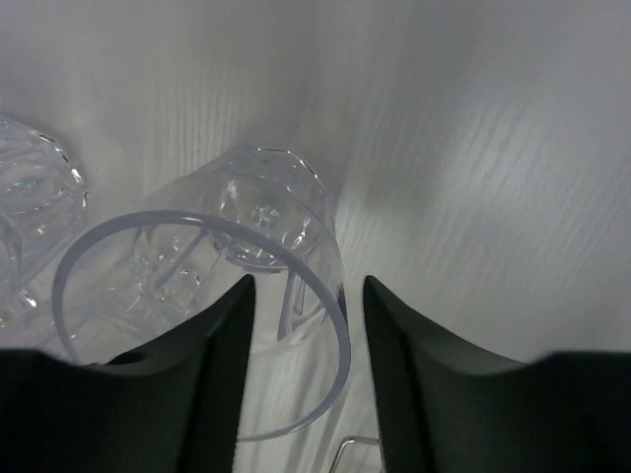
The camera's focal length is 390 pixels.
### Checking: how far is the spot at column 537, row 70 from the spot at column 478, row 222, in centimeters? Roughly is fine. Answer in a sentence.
Measured in 3D, the distance from the spot at column 537, row 70 to the spot at column 478, row 222 is 6 centimeters.

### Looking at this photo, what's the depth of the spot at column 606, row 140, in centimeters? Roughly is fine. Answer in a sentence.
From the viewpoint of this photo, the spot at column 606, row 140 is 15 centimeters away.

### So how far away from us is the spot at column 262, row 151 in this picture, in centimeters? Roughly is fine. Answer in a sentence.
The spot at column 262, row 151 is at a depth of 17 centimeters.

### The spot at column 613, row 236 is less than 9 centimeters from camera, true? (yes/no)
no

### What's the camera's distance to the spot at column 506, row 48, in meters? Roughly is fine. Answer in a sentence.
From the viewpoint of this photo, the spot at column 506, row 48 is 0.14 meters away.

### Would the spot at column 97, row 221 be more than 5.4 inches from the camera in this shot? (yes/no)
yes

